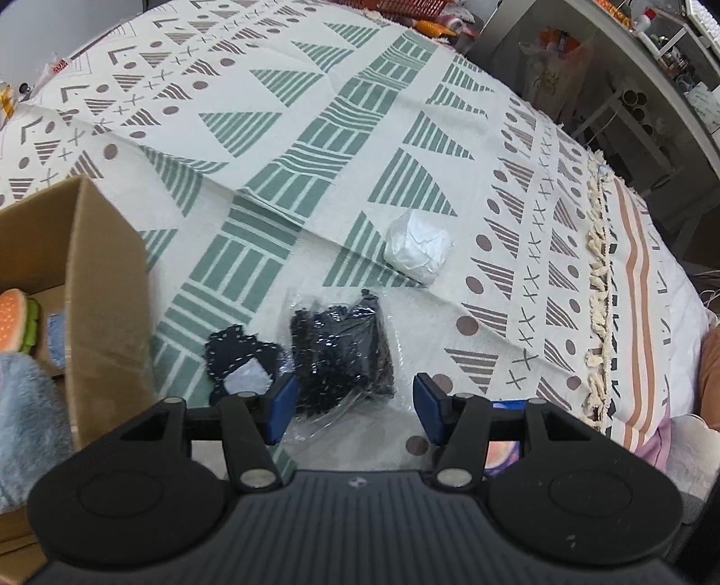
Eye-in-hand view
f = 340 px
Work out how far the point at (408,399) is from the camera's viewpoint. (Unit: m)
0.214 metres
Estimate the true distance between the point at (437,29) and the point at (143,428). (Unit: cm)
62.6 centimetres
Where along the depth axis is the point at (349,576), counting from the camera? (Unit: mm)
37 millimetres
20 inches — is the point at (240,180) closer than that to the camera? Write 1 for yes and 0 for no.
1
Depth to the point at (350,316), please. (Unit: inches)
7.6 inches
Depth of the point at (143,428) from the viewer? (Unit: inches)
3.0 inches
